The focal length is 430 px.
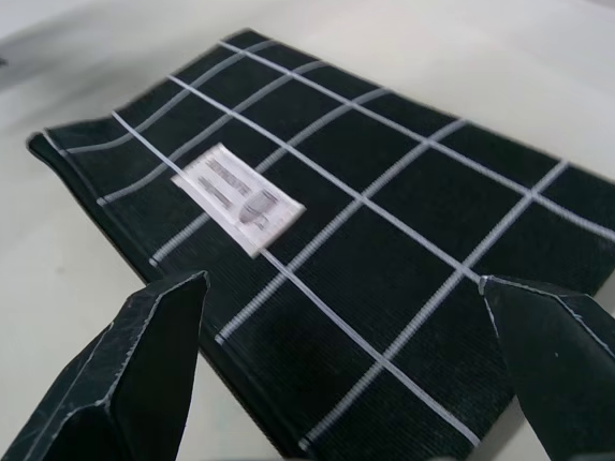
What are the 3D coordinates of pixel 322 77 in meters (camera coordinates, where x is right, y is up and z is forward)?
(0.007, 0.072, 0.201)

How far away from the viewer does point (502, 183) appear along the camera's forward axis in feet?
0.488

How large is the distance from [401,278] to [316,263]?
0.092 ft

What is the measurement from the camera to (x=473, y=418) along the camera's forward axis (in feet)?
0.362

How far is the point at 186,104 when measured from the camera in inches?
8.02

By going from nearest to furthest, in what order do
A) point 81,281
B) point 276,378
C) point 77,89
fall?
1. point 276,378
2. point 81,281
3. point 77,89

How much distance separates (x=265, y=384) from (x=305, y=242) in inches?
1.89

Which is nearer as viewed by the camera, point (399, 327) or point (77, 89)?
point (399, 327)

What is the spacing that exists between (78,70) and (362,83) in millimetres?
188

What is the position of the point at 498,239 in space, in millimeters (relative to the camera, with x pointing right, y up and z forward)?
(62, -3, 137)

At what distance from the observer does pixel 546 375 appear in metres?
0.077

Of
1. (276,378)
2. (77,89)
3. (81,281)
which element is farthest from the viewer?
(77,89)

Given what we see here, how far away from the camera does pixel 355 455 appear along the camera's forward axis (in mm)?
106

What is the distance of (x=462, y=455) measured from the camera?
105 mm

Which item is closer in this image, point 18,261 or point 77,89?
point 18,261

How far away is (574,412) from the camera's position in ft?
0.228

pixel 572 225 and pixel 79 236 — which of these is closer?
pixel 572 225

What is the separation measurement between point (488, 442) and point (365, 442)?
0.034 m

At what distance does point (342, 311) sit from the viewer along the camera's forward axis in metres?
0.129

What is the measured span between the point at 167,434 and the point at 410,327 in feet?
0.248

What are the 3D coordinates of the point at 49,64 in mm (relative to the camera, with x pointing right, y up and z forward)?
(-171, 110, 281)

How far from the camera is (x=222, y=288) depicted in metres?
0.140

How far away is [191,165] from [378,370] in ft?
0.364
